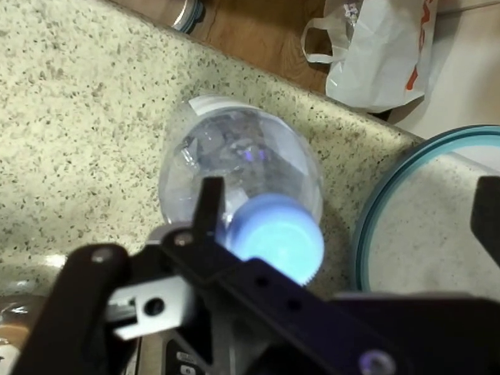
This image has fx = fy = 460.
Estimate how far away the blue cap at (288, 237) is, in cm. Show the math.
Real size ≈ 3.3 cm
Opposite edges: (234, 214), (323, 252)
Size in pixels = √((323 − 234)² + (252 − 214)²) = 97 px
Depth = focal length × real size ÷ size in pixels = 460 × 3.3 ÷ 97 = 15.6 cm
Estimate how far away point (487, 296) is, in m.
0.475
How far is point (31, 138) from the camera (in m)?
0.361
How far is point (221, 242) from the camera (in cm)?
13.8
